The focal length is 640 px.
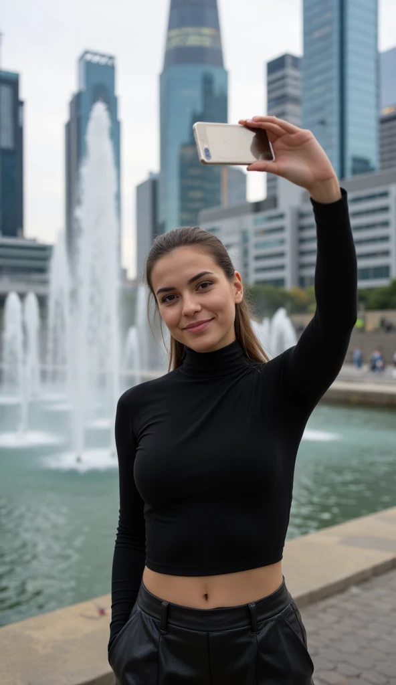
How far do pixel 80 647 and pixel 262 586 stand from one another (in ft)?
6.75

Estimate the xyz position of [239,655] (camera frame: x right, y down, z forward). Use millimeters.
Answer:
(95, 721, 1469)

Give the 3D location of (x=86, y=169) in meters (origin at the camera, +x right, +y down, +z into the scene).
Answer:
(-2.67, -4.15, 15.34)

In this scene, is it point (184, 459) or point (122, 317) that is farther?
point (122, 317)

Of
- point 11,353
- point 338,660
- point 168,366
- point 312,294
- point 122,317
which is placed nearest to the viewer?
point 168,366

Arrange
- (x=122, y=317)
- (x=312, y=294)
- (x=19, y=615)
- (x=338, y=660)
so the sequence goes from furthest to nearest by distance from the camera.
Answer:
(x=312, y=294) > (x=122, y=317) > (x=19, y=615) > (x=338, y=660)

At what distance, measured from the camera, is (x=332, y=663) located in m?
3.40

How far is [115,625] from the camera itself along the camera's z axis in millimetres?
1742

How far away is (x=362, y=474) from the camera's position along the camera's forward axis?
9242mm

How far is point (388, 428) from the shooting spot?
13.4 meters

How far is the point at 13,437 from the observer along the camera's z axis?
12.1 metres

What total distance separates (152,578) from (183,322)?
66cm

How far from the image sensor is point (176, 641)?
151 centimetres

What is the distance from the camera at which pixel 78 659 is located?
309 centimetres

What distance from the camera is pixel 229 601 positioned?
1522 mm

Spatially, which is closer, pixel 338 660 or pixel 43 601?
pixel 338 660

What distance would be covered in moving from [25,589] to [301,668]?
4.06 m

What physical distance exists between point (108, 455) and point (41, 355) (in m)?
36.9

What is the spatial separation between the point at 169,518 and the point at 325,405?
644 inches

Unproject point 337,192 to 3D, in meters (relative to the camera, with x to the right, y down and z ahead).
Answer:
(0.31, -0.33, 1.42)

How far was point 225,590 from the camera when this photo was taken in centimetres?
153

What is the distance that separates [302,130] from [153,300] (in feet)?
2.76

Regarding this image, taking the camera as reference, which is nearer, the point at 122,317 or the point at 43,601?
the point at 43,601
